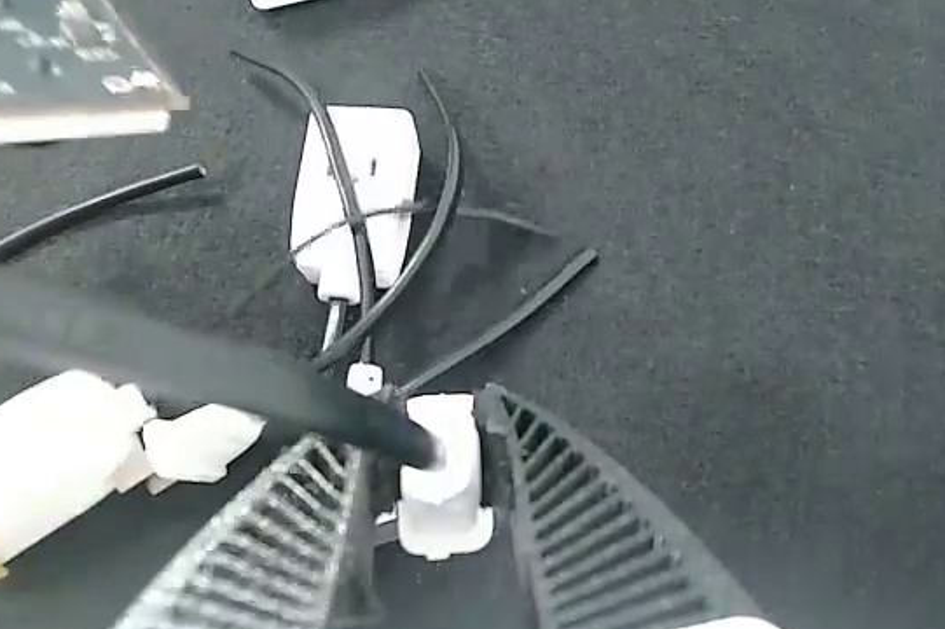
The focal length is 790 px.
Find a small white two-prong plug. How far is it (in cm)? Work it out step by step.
Position in the image: (446, 518)
Opposite edges: (400, 483), (481, 470)
Apparent size = √((481 − 400)² + (483 − 470)²) = 82 px
Real size ≈ 1.2 cm
Distance from the camera = focal length × real size / apparent size = 790 × 1.2 / 82 = 11.6 cm
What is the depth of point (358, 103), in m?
0.253
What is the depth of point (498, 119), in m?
0.249
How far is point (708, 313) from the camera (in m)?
0.222
